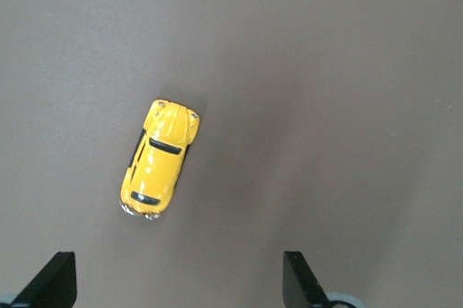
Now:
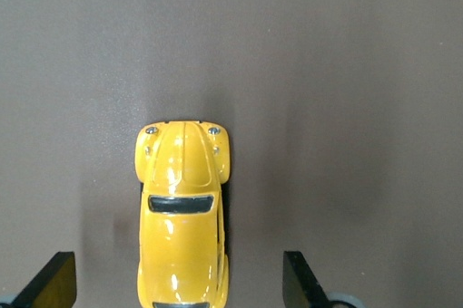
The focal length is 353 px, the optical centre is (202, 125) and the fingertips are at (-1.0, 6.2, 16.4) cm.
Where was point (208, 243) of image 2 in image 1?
[170, 172]
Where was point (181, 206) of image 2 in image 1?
[163, 147]
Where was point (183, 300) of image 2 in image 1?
[147, 194]
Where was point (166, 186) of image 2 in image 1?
[159, 135]
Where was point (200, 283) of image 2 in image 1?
[158, 191]
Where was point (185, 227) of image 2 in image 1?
[162, 158]
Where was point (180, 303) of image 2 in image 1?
[144, 194]
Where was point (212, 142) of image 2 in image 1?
[191, 121]
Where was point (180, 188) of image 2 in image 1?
[166, 139]
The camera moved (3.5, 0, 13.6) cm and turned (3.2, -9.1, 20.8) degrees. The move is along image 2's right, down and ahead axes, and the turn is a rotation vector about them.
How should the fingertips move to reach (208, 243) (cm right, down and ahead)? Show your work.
Match in image 1: (170, 172)
Lens distortion: small
Corrected for the turn = (170, 172) rotated by (-3.2, 9.1, -20.8) degrees = (248, 190)
Shift in y = 190 - 243 = -53 px
Pixels from centre = 190 - 125 = 65 px
Depth = (focal length * move down - pixels from centre * move ahead) / shift = (353 * 0 - 65 * 13.6) / (-53) = (0 - 884) / (-53) = -884 / (-53) = 16.7 cm
Right of the camera = (x - centre x) * depth / focal length = (208 - 202) * 16.7 / 353 = 0.3 cm
Down from the camera = (y - centre y) * depth / focal length = (243 - 125) * 16.7 / 353 = 5.6 cm
Offset = (right, down, depth) - fingertips = (0.3, 5.6, 16.7) - (-1.0, 6.2, 16.4) = (1.3, -0.6, 0.3) cm
Would closing now pinch that exact spot? yes
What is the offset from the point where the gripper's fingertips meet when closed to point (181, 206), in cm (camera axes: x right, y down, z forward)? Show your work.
Match in image 1: (163, 147)
Lens distortion: small
Corrected for the turn = (163, 147) rotated by (-3.2, 9.1, -20.8) degrees = (232, 169)
Shift in x = 232 - 181 = 51 px
Pixels from centre = 232 - 202 = 30 px
Depth = (focal length * move right - pixels from centre * move ahead) / shift = (353 * 3.5 - 30 * 13.6) / 51 = (1235.5 - 408) / 51 = 827.5 / 51 = 16.2 cm
Right of the camera = (x - centre x) * depth / focal length = (181 - 202) * 16.2 / 353 = -1.0 cm
Down from the camera = (y - centre y) * depth / focal length = (206 - 125) * 16.2 / 353 = 3.7 cm
Offset = (right, down, depth) - fingertips = (-1.0, 3.7, 16.2) - (-1.0, 6.2, 16.4) = (0.0, -2.5, -0.2) cm
Would closing now pinch that exact spot? no
